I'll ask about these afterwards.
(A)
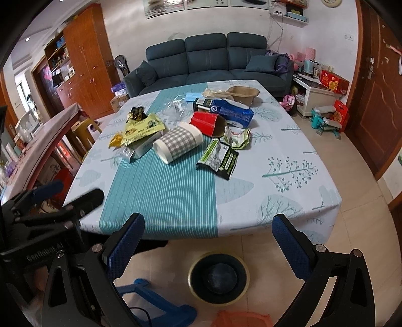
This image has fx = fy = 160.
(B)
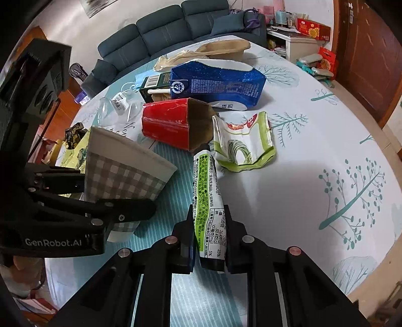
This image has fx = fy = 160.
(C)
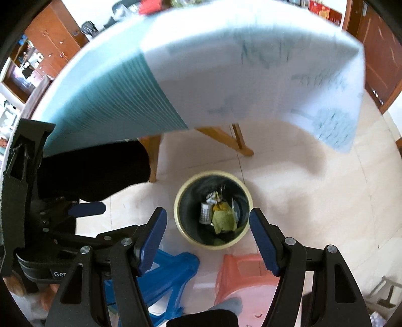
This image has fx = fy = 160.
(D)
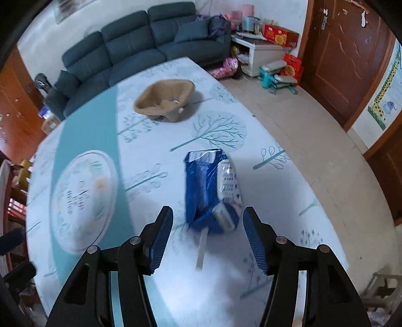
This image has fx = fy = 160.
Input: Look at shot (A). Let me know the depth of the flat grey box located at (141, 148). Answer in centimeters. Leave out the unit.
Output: 39.2
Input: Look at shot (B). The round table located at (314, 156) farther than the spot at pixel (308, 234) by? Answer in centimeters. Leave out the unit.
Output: 3.3
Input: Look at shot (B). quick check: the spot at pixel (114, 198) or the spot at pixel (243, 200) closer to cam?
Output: spot at pixel (114, 198)
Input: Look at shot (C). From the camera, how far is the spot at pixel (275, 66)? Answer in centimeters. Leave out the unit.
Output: 13.2
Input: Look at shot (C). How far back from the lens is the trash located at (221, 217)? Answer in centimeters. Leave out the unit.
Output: 68.9
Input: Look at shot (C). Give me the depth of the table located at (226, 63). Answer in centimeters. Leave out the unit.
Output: 12.7
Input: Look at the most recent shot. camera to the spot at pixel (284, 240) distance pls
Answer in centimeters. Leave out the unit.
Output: 7.5
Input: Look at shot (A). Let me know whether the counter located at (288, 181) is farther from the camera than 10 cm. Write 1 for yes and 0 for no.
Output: 1
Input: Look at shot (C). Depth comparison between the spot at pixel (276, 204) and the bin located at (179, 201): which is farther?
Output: spot at pixel (276, 204)
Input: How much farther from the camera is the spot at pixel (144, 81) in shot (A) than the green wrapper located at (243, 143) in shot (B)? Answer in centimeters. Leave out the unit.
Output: 168.0
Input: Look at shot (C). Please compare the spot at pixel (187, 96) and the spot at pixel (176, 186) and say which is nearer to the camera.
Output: spot at pixel (187, 96)
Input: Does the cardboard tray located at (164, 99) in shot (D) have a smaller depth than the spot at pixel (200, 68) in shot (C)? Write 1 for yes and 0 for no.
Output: 0
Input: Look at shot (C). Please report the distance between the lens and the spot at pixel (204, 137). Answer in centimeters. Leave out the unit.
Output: 90.6
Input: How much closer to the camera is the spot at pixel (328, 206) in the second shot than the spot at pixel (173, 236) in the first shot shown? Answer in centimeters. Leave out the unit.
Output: 14.8
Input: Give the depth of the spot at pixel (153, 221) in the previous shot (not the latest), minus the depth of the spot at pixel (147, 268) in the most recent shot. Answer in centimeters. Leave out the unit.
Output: 3.3
